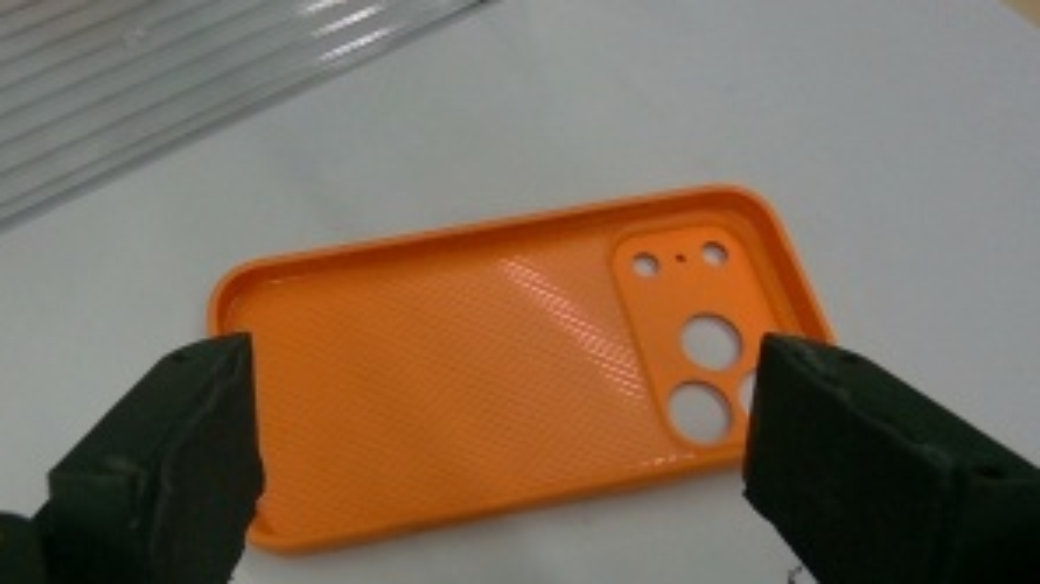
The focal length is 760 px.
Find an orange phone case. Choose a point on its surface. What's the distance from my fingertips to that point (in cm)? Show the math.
Where the fingertips would meet: pixel (496, 378), depth ≈ 11.2 cm
Orange phone case: pixel (495, 358), depth ≈ 19.8 cm
Ahead = object depth − fingertip depth = 19.8 − 11.2 = 8.6 cm
Right of the fingertips ≈ 0.6 cm
Down from the fingertips ≈ 0.0 cm
Straight-line distance = √(ahead² + right² + down²) = √(8.6² + 0.6² + 0.0²) = 8.6 cm
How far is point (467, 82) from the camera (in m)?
0.239
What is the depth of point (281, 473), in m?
0.184
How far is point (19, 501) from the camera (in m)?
0.180
